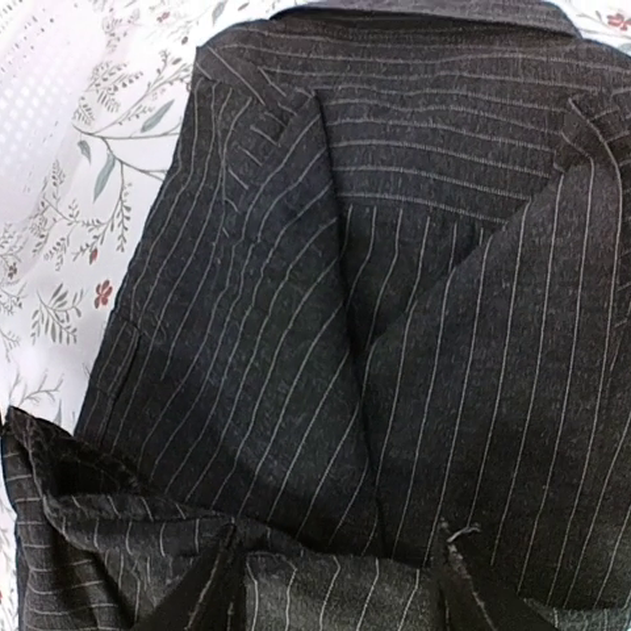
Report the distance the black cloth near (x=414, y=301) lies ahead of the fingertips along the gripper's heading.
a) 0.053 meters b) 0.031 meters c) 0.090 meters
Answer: c) 0.090 meters
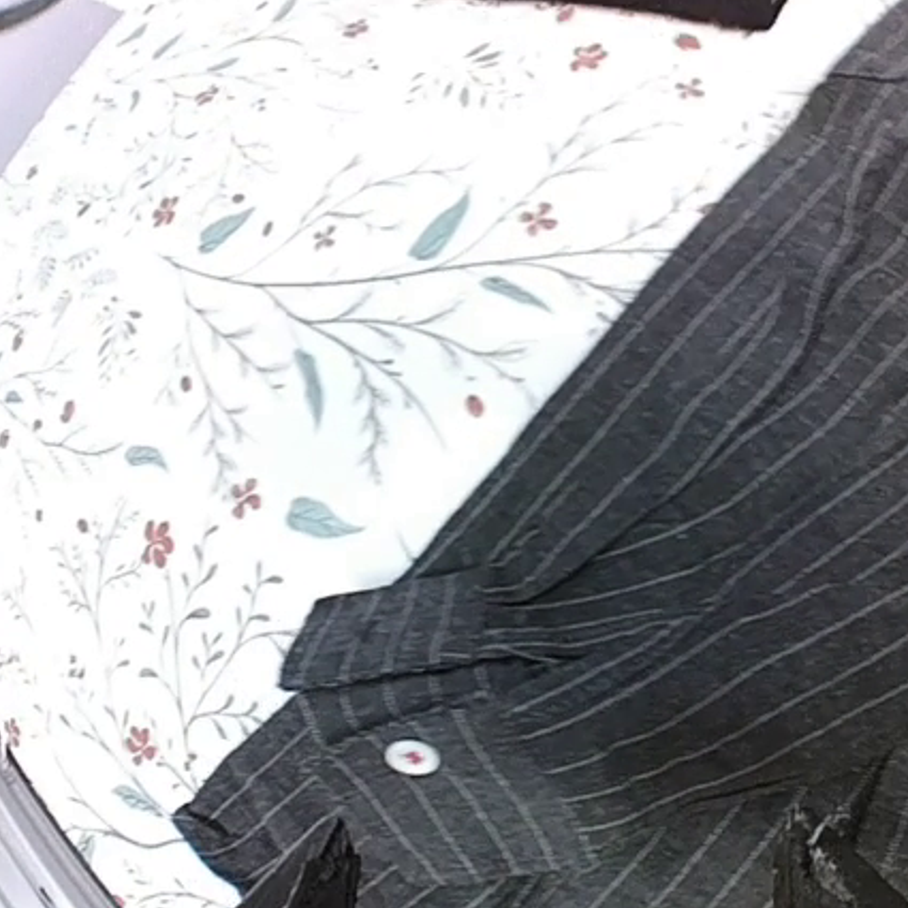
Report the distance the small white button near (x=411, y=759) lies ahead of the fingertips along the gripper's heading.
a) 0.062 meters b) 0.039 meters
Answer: a) 0.062 meters
